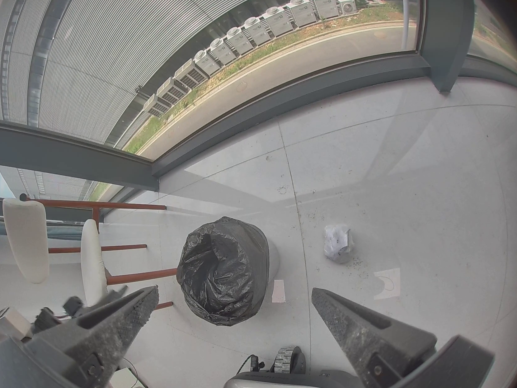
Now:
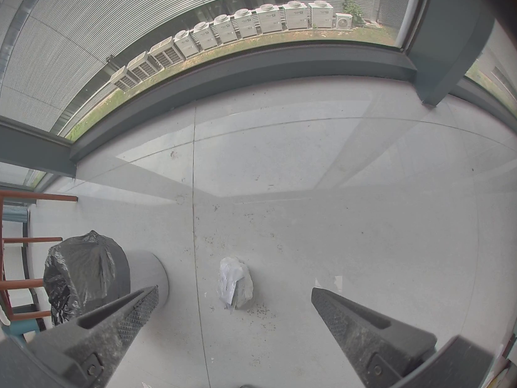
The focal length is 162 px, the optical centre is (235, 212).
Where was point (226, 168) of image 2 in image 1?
[315, 163]
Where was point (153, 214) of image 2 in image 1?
[259, 205]
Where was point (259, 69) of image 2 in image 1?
[323, 89]
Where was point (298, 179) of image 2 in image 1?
[367, 163]
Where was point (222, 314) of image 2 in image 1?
[326, 272]
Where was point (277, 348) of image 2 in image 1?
[371, 295]
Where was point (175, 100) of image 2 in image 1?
[260, 118]
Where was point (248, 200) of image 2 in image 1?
[336, 183]
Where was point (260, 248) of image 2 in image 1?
[350, 215]
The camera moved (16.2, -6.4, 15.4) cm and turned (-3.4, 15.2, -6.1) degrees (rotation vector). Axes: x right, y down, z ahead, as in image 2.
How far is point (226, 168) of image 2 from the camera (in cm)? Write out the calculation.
In image 1: (315, 163)
Lens distortion: too large to triangulate
Estimated depth ≈ 36.8 cm
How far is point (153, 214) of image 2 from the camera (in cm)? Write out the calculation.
In image 1: (259, 205)
Lens distortion: too large to triangulate
Estimated depth ≈ 42.5 cm
